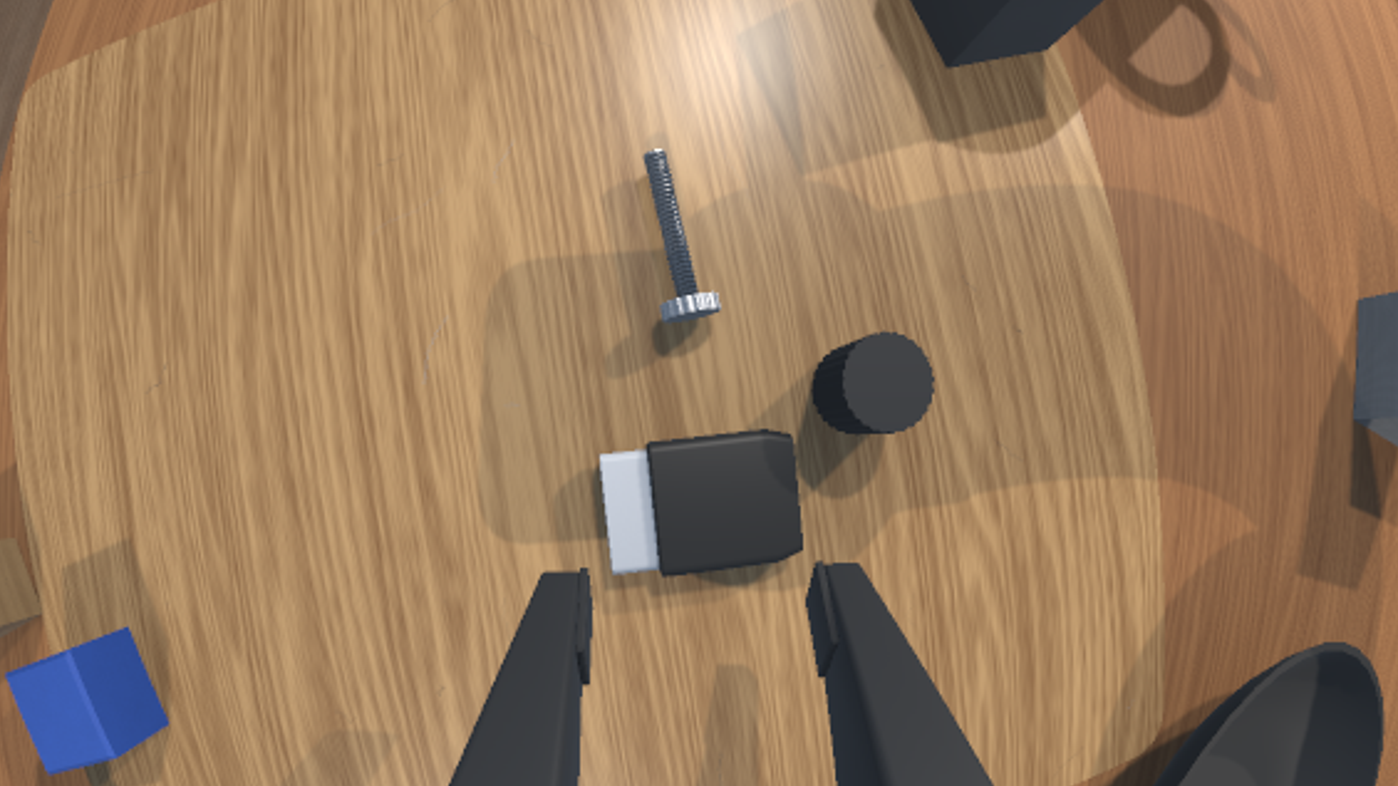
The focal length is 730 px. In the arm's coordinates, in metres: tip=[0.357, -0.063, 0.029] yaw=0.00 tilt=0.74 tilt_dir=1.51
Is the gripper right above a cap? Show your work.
Cap: pixel (873, 385)
Spot straight below the gripper: (682, 557)
Gap right in the image ≈ 0.043 m
Gap up in the image ≈ 0.039 m
Image right, in the arm's axes = (cos(yaw), sin(yaw)) = (cos(0.00), sin(0.00)) = (1.000, 0.000)
Image up, in the arm's axes = (-sin(yaw), cos(yaw)) = (0.000, 1.000)
Move = gap right · image right + gap up · image up = 0.043 · (1.000, 0.000) + 0.039 · (0.000, 1.000) = (0.043, 0.039) m
Target = tip + move = (0.357, -0.063) + (0.043, 0.039) = (0.400, -0.024) m
Length of the move = √(0.043² + 0.039²) = 0.058 m
Lined up (within 0.02 m)? 0.058 ≥ 0.02, so no
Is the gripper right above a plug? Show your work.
Plug: pixel (702, 504)
Spot straight below the gripper: (682, 557)
Gap right in the image ≈ 0.005 m
Gap up in the image ≈ 0.012 m
Image right, in the arm's axes = (cos(yaw), sin(yaw)) = (cos(0.00), sin(0.00)) = (1.000, 0.000)
Image up, in the arm's axes = (-sin(yaw), cos(yaw)) = (0.000, 1.000)
Move = gap right · image right + gap up · image up = 0.005 · (1.000, 0.000) + 0.012 · (0.000, 1.000) = (0.005, 0.012) m
Target = tip + move = (0.357, -0.063) + (0.005, 0.012) = (0.362, -0.051) m
Length of the move = √(0.005² + 0.012²) = 0.013 m
Lined up (within 0.02 m)? 0.013 < 0.02, so yes
